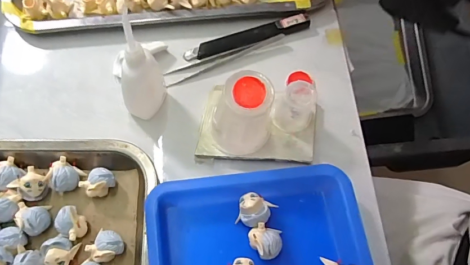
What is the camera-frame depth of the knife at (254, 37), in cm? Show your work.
Opposite edges: (183, 57), (310, 19)
Physical size across the line of sight ≈ 13.7 cm
Size in pixels = √((310 - 183)² + (57 - 19)²) = 133 px
Focal length ≈ 340 px
Distance = focal length × physical size / size in pixels = 340 × 13.7 / 133 = 35.0 cm
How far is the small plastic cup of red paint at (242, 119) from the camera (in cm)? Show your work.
Opposite edges: (242, 71), (242, 157)
Physical size across the line of sight ≈ 7.4 cm
Size in pixels = 157 - 71 = 86 px
Distance = focal length × physical size / size in pixels = 340 × 7.4 / 86 = 29.3 cm
